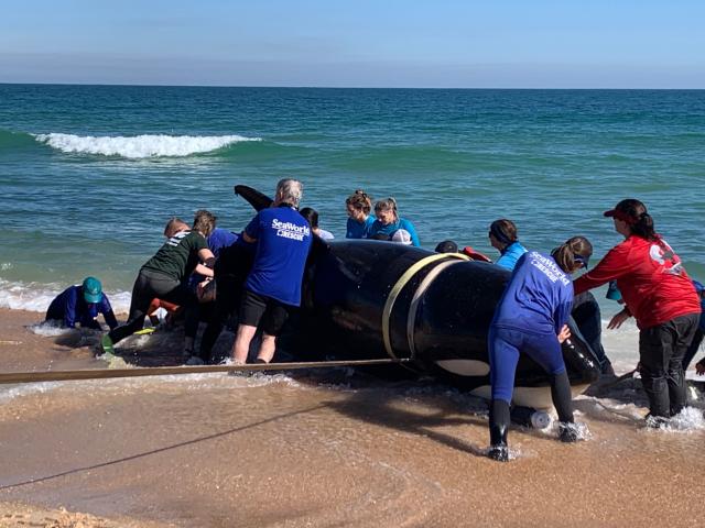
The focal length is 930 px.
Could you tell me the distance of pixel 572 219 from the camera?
1700 centimetres

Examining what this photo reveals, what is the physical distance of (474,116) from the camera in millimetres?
55000

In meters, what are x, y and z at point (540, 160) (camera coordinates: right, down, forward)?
(5.65, -3.13, 28.02)

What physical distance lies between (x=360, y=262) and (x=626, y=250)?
6.36 ft

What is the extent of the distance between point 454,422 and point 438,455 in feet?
2.04

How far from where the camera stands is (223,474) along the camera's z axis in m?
5.20

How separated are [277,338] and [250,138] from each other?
104 feet

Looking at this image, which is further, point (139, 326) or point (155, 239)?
point (155, 239)

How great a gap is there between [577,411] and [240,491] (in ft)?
8.65

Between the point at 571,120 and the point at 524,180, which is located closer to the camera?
the point at 524,180

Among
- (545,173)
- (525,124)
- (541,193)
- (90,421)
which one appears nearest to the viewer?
(90,421)

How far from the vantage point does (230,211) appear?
60.2 ft

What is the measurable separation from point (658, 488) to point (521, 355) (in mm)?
1189

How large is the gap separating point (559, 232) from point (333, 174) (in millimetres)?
11405

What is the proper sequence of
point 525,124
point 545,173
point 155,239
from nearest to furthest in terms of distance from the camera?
point 155,239 < point 545,173 < point 525,124

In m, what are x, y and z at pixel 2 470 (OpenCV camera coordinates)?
(-1.96, 1.16, 5.21)

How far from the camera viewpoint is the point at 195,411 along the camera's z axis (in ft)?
20.4

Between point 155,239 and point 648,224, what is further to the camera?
point 155,239

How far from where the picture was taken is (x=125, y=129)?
4509 cm

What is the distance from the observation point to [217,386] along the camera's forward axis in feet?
22.2

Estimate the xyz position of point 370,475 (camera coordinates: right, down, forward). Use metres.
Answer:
(0.10, 1.19, 5.21)

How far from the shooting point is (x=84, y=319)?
9219mm

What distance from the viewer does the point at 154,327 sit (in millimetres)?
8734
